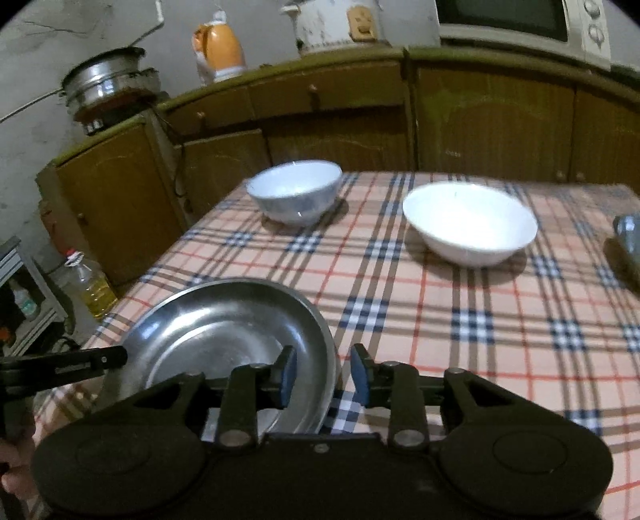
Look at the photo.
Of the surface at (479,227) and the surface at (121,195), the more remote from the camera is the surface at (121,195).
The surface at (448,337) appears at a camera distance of 23.7 cm.
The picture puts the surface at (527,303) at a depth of 24.4 cm.
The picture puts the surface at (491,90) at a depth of 45.5 cm.
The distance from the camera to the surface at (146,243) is 99.0 cm.
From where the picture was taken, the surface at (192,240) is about 42.6 cm away.
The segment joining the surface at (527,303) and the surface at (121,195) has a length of 114.2 cm.
